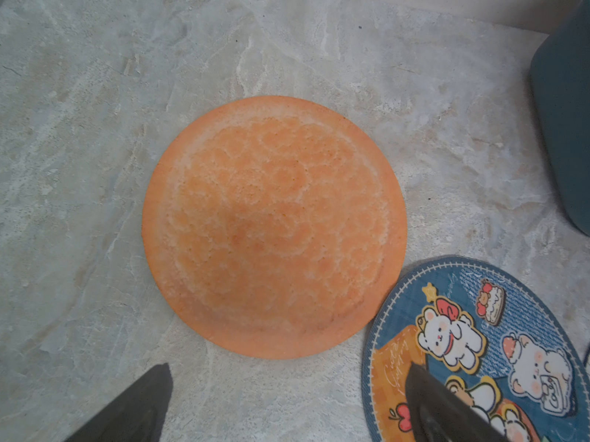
To land the fingertips on the plain orange coaster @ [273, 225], translate the gripper 14 millimeters left, 3 millimeters up and 107 millimeters forward.
